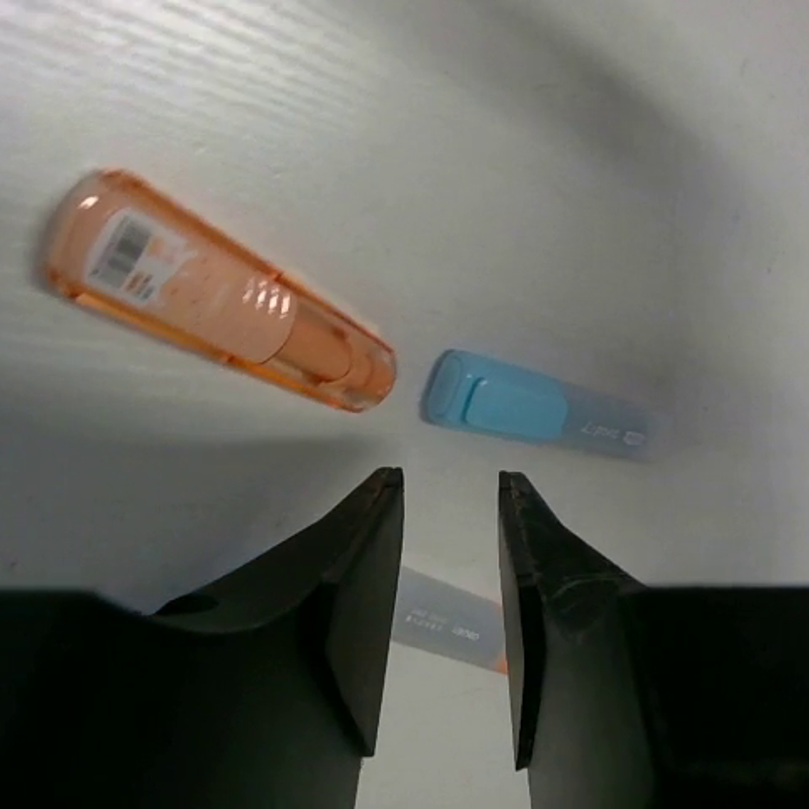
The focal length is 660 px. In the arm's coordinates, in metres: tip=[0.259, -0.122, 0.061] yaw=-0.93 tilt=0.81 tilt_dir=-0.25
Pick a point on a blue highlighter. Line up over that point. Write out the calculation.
Blue highlighter: pixel (476, 395)
Going straight down, the gripper lands at: (342, 415)
Offset right in the image ≈ 0.035 m
Offset up in the image ≈ 0.002 m
Image right, in the arm's axes = (cos(yaw), sin(yaw)) = (cos(-0.93), sin(-0.93)) = (0.598, -0.802)
Image up, in the arm's axes = (-sin(yaw), cos(yaw)) = (0.802, 0.598)
Move = offset right · image right + offset up · image up = 0.035 · (0.598, -0.802) + 0.002 · (0.802, 0.598) = (0.023, -0.027) m
Goal = tip + move = (0.259, -0.122) + (0.023, -0.027) = (0.282, -0.149) m
Distance to move = √(0.023² + (-0.027)²) = 0.035 m
Lined up before moving (within 0.02 m)? 0.035 ≥ 0.02, so no
